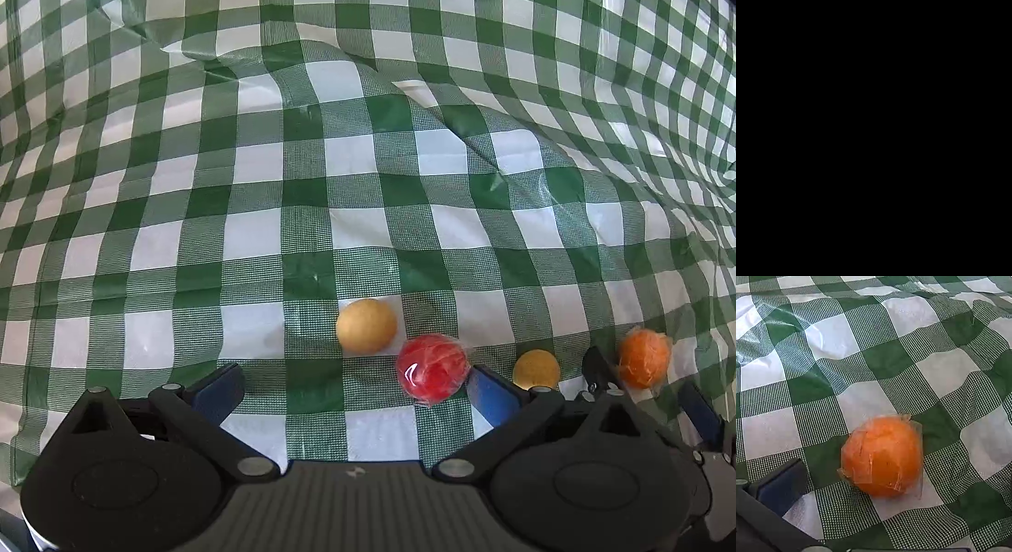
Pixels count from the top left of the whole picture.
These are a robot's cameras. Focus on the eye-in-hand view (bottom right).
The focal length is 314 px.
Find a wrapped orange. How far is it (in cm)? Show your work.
Location: (883, 462)
Edges: (840, 458), (923, 455)
Apparent span = sqrt((923 - 840)**2 + (458 - 455)**2) = 83 px
True span ~ 3.7 cm
Depth = focal length * true span / apparent span = 314 * 3.7 / 83 = 14.0 cm
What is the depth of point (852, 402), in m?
0.182
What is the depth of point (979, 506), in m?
0.137
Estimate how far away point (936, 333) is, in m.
0.210
